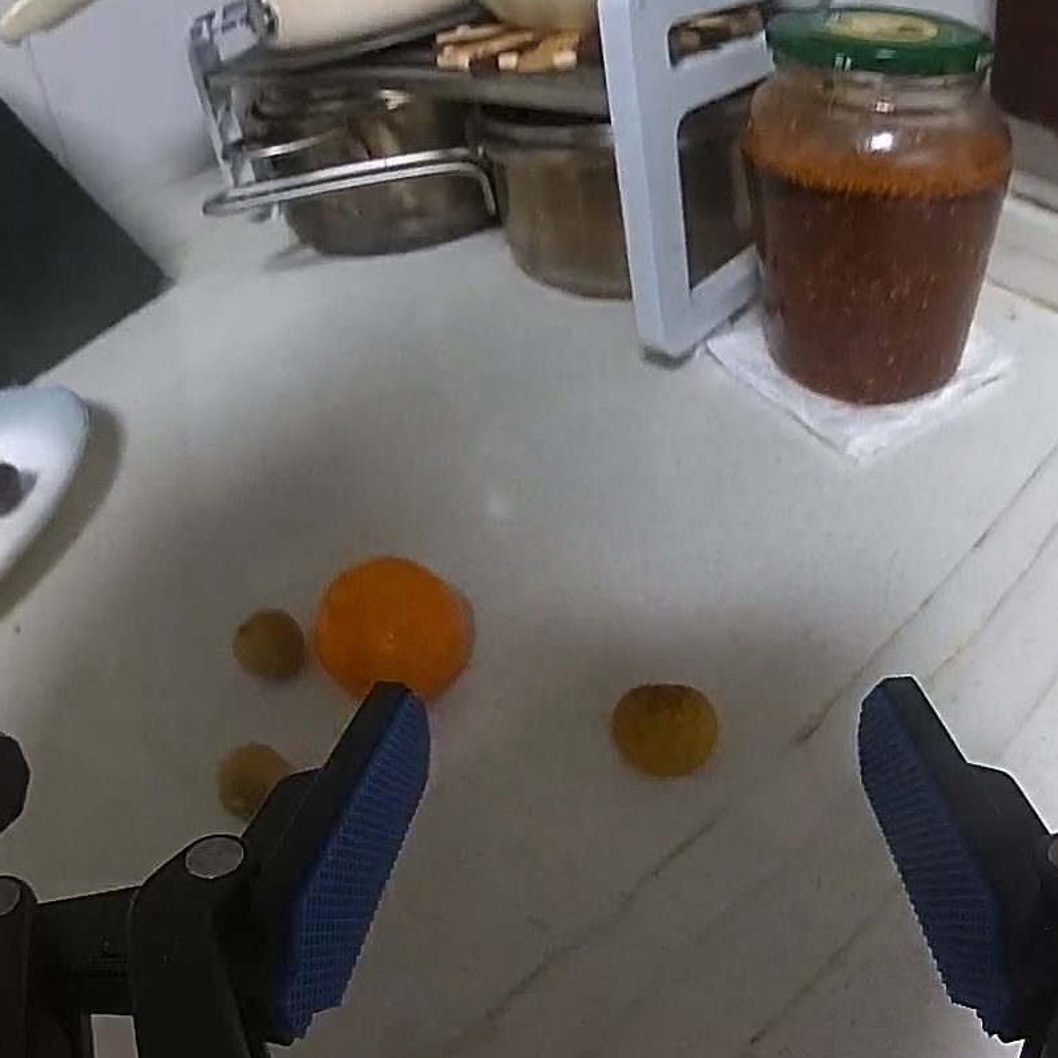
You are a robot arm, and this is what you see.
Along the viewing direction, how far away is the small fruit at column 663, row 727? approximately 0.206 metres
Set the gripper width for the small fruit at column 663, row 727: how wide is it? approximately 0.029 metres
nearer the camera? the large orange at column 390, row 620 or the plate the large orange
